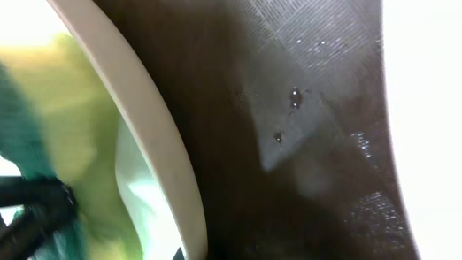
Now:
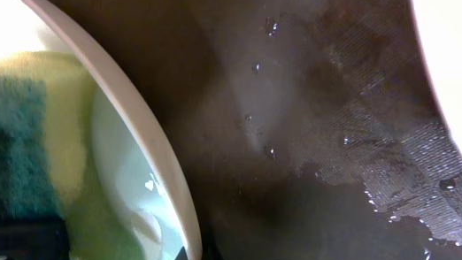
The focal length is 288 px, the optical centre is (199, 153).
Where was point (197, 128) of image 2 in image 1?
[219, 177]
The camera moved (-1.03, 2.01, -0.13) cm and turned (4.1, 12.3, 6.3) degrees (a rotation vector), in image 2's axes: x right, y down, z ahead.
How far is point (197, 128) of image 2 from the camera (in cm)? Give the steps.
Match in image 1: (219, 177)
Lens distortion: small
Corrected for the turn = (219, 177) rotated by (-4.1, -12.3, -6.3) degrees = (161, 199)
Disparity in y = 199 - 128 = 71 px
Pixels from centre = 199 - 153 = 46 px
Depth = (focal length × move down - pixels from centre × move ahead) / disparity = (288 × 2.01 - 46 × (-0.13)) / 71 = (578.88 - (-5.98)) / 71 = 584.86 / 71 = 8.2 cm
